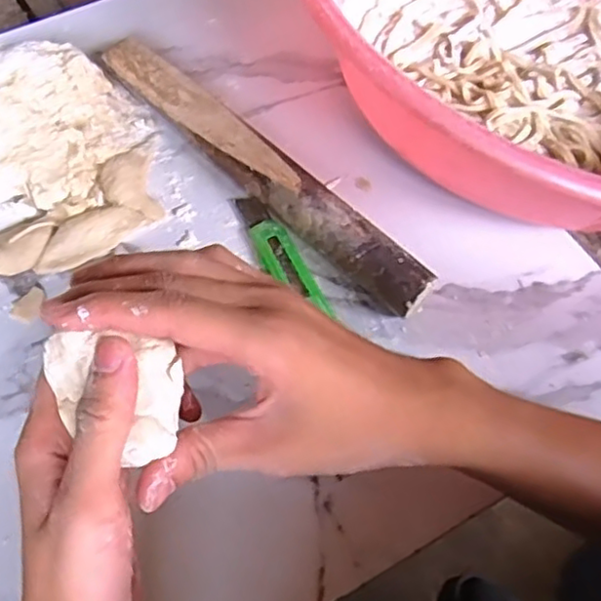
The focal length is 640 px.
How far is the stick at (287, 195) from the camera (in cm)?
45.8
